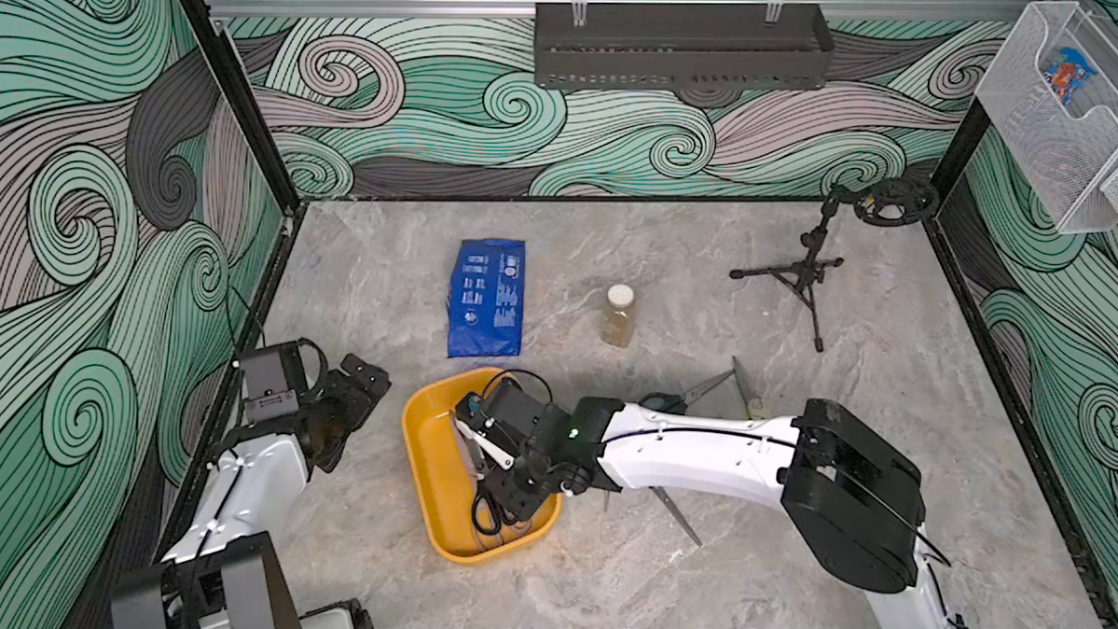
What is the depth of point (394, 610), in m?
0.80
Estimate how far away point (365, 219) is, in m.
1.22
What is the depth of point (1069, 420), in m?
0.94
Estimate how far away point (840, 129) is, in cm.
117.3
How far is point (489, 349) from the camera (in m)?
1.02
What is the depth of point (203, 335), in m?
1.01
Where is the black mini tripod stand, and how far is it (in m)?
(882, 202), 0.882 m
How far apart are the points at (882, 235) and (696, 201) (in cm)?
33.0
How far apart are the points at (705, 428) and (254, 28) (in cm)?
89.3
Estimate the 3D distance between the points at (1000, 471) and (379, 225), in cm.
102.7
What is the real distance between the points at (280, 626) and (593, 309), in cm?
70.4
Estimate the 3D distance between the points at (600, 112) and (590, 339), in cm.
38.2
